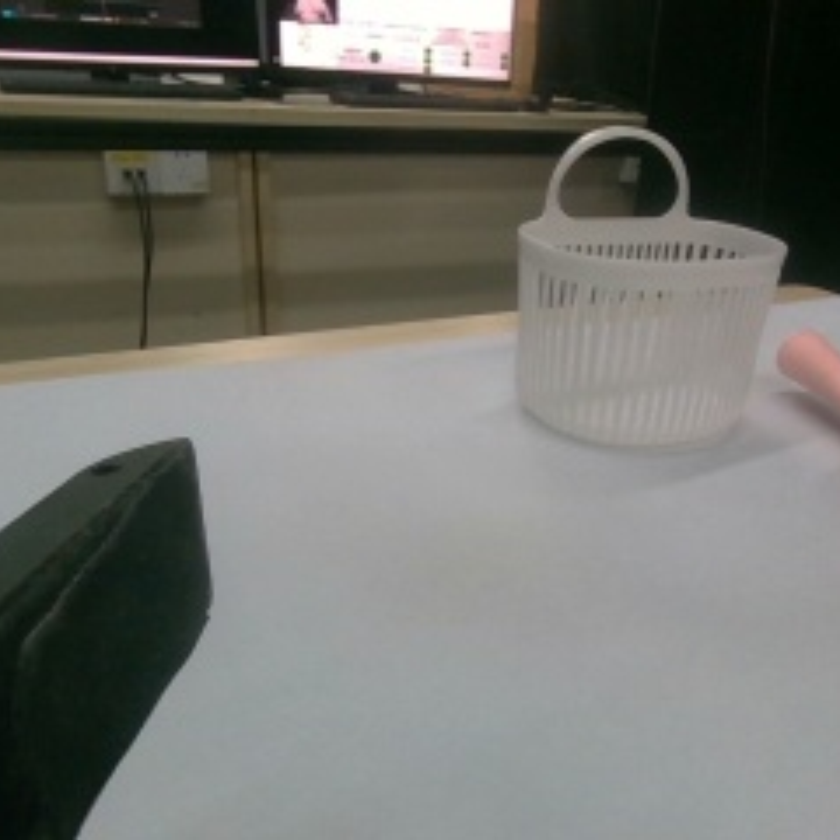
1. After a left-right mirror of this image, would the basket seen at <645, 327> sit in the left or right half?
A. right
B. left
B.
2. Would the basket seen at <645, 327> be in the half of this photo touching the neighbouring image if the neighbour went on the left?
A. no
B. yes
A.
